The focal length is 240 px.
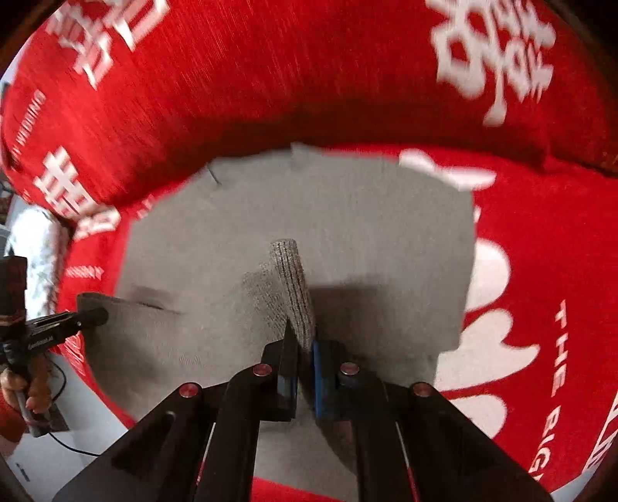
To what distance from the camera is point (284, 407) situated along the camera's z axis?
7.0 cm

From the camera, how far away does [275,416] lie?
70 mm

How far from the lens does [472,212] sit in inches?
6.57

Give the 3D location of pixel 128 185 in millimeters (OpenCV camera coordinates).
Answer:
(-327, -145, 339)

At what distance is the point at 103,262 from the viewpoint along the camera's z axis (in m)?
0.411

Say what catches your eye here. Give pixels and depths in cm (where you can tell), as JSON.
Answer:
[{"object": "white patterned cloth", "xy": [35, 247]}, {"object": "garment", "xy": [348, 216], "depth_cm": 20.8}]

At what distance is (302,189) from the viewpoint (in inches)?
9.26

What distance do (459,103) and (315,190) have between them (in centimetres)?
16.9

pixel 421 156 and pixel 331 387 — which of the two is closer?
pixel 331 387

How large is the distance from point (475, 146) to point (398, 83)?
121mm

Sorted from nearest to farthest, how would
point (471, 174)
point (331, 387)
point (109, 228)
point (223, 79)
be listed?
1. point (331, 387)
2. point (223, 79)
3. point (471, 174)
4. point (109, 228)

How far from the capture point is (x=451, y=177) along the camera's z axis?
0.637 ft

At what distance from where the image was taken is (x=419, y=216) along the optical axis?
0.186 m

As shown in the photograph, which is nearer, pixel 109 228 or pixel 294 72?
pixel 294 72

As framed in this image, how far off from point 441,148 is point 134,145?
1.273 feet

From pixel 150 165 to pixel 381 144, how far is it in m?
0.323

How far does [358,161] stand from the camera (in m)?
0.221

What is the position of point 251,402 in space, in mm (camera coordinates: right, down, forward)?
(-16, 43, 64)
